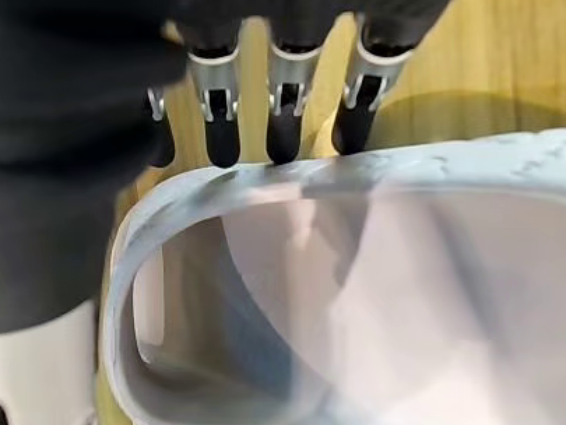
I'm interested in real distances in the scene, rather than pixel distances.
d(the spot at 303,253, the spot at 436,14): 8.1 centimeters
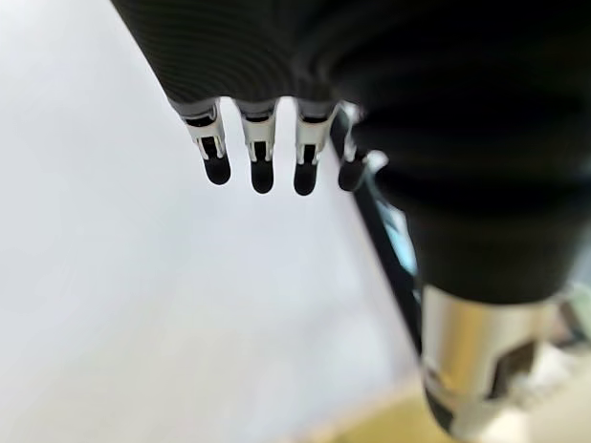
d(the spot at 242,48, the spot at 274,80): 1.0 centimeters
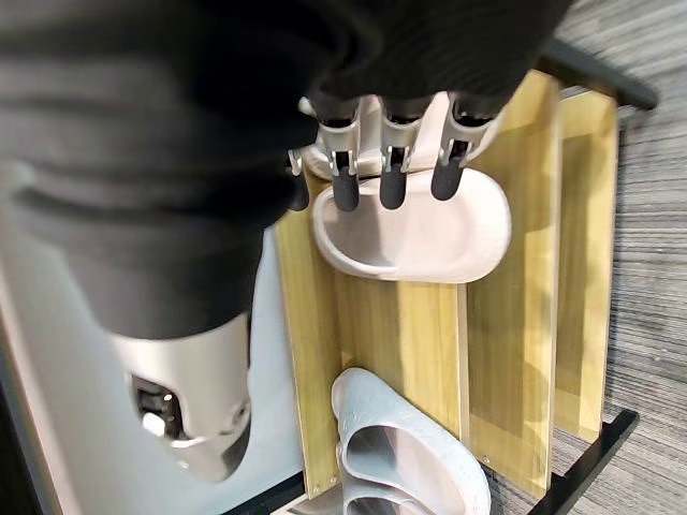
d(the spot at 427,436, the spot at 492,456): 22.2 centimeters
